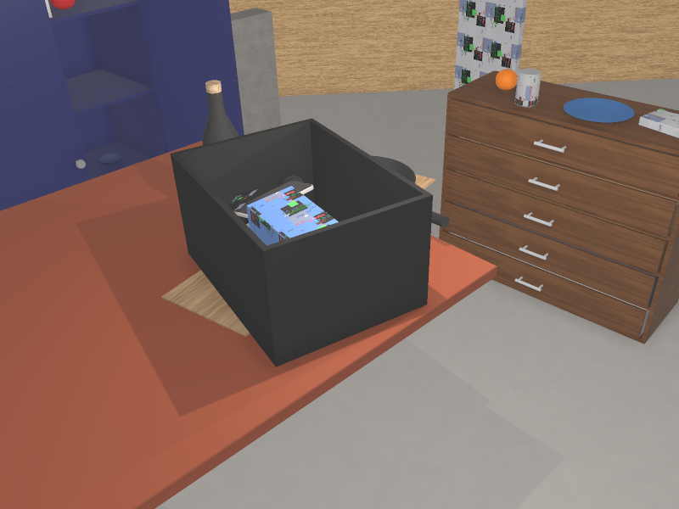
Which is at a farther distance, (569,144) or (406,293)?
(569,144)

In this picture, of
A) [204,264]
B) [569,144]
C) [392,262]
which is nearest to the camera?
[392,262]

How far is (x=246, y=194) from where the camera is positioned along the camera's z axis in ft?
4.248

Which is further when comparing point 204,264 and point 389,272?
point 204,264

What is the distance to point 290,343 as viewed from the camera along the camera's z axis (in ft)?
3.484

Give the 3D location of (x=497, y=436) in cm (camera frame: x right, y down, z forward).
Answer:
(46.0, 52.9, 194.8)

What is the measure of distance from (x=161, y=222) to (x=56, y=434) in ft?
1.982

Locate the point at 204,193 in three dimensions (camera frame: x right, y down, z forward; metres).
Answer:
(-0.224, -0.101, 1.119)

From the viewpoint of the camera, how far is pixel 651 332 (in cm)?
227.9

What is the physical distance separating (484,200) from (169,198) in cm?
128.2

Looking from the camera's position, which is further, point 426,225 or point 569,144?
point 569,144

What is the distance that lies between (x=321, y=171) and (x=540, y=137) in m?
1.082

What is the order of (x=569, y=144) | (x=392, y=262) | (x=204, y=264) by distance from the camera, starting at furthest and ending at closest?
(x=569, y=144) → (x=204, y=264) → (x=392, y=262)

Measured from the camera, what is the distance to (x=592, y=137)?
6.761ft

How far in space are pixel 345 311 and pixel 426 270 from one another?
164 millimetres

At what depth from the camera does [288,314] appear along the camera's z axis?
1030 millimetres

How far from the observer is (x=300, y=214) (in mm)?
1096

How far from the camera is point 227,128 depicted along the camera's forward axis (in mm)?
1362

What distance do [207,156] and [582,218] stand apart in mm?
1407

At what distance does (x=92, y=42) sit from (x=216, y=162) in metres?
1.274

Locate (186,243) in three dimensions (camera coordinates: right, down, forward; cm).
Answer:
(-31.9, -2.4, 139.8)

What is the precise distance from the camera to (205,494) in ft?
5.940

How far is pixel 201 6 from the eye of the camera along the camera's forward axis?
1.949m
